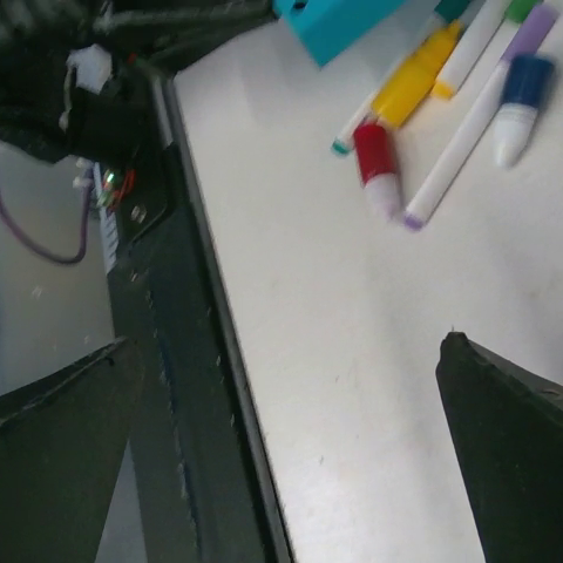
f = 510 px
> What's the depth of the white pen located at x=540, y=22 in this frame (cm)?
23.8 centimetres.
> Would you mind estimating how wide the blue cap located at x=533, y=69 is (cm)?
1.9 centimetres.
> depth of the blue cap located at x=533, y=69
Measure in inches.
8.9 inches.
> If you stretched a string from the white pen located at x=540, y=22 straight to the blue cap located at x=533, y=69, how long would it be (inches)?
1.2 inches.
